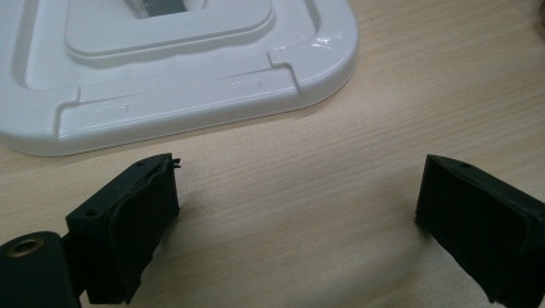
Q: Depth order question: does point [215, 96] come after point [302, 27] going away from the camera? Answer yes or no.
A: no
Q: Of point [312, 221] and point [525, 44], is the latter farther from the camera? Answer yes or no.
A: yes
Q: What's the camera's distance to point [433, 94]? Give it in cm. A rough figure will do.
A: The depth is 13 centimeters.
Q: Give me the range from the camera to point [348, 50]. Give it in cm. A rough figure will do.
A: 12 centimeters or so.
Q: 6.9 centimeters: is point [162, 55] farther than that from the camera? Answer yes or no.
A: yes
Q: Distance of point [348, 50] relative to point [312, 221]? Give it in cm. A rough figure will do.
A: Just about 8 centimeters.
